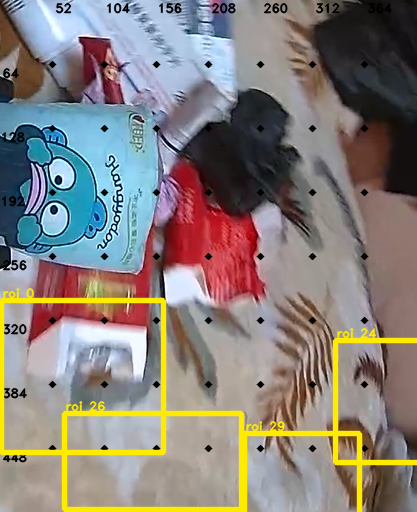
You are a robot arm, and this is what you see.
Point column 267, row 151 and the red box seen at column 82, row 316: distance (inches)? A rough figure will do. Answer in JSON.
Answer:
{"answer_in": 5}
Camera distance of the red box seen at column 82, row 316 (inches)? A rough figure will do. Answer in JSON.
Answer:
{"answer_in": 8}
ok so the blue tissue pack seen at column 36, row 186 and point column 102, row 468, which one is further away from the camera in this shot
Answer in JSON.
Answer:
{"answer": "point column 102, row 468"}
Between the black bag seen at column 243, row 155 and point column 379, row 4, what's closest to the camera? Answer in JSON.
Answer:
{"answer": "black bag seen at column 243, row 155"}
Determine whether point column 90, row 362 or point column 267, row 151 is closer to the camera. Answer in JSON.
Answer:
{"answer": "point column 90, row 362"}
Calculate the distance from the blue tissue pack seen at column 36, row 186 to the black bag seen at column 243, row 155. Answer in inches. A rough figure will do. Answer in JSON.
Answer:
{"answer_in": 6}
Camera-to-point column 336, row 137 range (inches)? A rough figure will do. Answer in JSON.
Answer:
{"answer_in": 23}
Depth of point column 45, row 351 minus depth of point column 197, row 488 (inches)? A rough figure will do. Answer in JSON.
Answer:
{"answer_in": -3}
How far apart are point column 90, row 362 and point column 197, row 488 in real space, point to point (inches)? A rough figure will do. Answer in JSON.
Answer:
{"answer_in": 5}
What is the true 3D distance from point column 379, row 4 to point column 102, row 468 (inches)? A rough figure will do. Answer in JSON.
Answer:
{"answer_in": 25}
